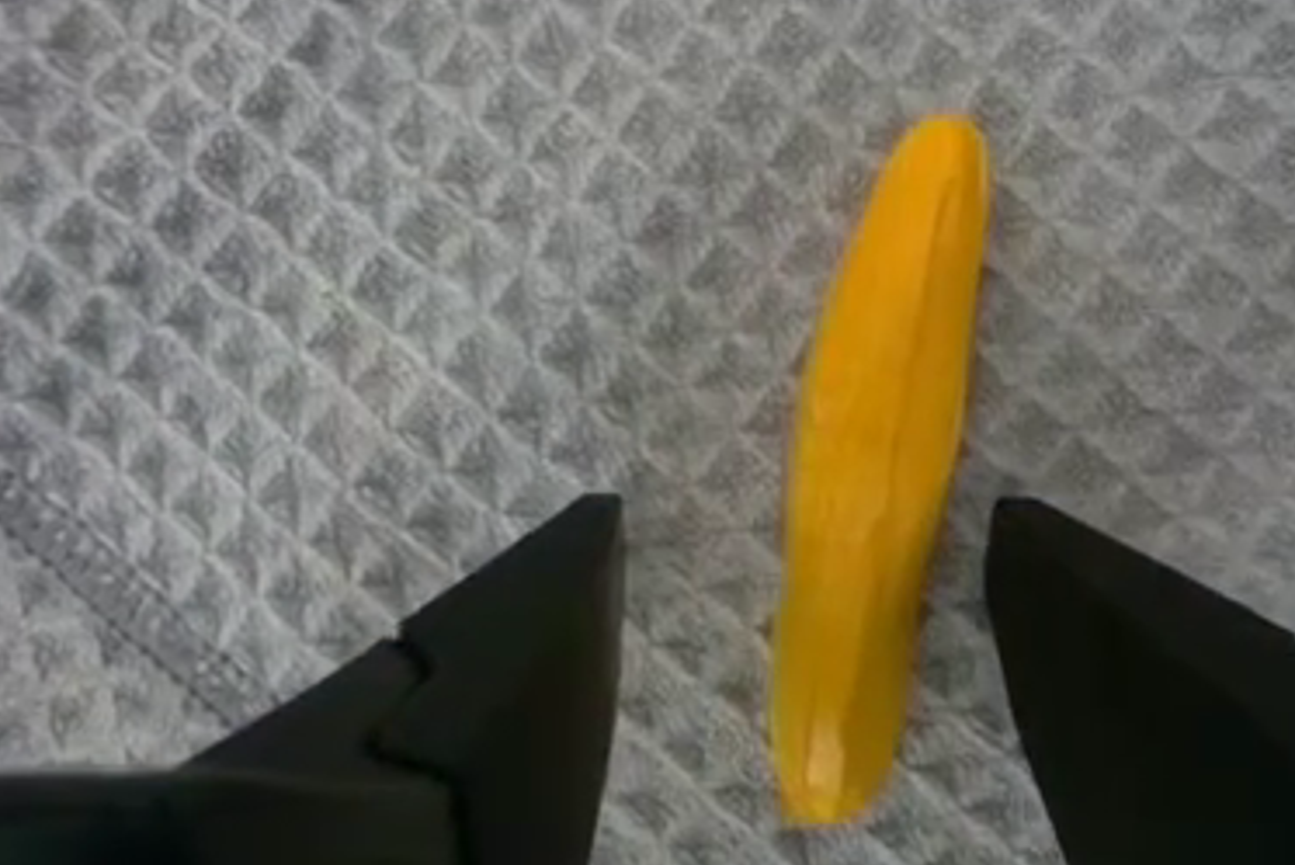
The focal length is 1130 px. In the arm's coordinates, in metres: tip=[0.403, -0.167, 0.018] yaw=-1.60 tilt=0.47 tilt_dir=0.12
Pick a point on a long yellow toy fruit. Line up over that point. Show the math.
Long yellow toy fruit: pixel (873, 467)
Going straight down, the gripper lands at: (811, 546)
Offset right in the image ≈ 0.006 m
Offset up in the image ≈ 0.008 m
Image right, in the arm's axes = (cos(yaw), sin(yaw)) = (cos(-1.60), sin(-1.60)) = (-0.029, -1.000)
Image up, in the arm's axes = (-sin(yaw), cos(yaw)) = (1.000, -0.029)
Move = offset right × image right + offset up × image up = 0.006 × (-0.029, -1.000) + 0.008 × (1.000, -0.029) = (0.008, -0.006) m
New position = tip + move = (0.403, -0.167) + (0.008, -0.006) = (0.411, -0.173) m
Length of the move = √(0.008² + (-0.006)²) = 0.010 m
Lined up to begin with (within 0.02 m)? 0.010 < 0.02, so yes
